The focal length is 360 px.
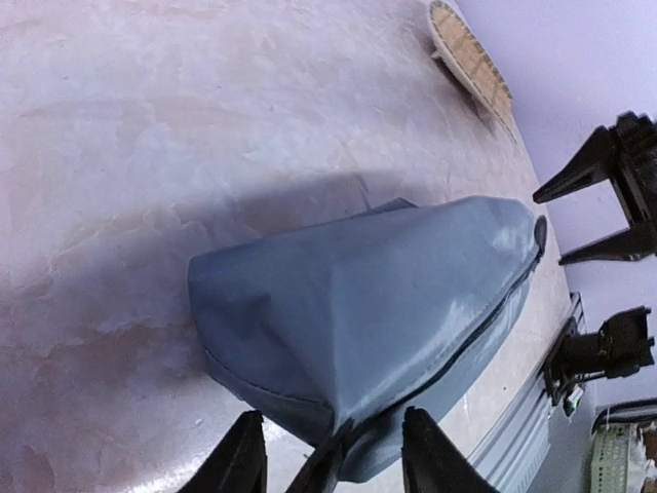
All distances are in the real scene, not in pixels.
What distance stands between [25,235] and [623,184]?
0.350 m

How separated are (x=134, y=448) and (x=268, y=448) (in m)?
0.067

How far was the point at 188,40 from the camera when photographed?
187 millimetres

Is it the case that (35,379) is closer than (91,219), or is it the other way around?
(35,379)

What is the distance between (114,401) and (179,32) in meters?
0.206

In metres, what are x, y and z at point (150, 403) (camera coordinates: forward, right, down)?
(0.133, -0.077, 0.067)

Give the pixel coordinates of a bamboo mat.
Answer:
(472, 57)

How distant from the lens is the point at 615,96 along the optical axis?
48.6 cm

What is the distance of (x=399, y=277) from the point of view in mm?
110

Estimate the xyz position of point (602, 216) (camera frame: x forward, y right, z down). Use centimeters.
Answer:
(56.0, 52.4, -6.0)

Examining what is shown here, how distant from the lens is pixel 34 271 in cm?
11.4

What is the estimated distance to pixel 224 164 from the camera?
0.186 m

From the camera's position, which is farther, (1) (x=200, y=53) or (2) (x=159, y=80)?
(1) (x=200, y=53)

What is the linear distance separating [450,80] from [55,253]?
46.0 cm

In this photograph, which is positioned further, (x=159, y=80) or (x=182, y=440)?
(x=159, y=80)

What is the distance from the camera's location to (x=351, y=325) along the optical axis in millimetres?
91

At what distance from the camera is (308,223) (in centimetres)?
21.4

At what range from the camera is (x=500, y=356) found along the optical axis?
328 millimetres
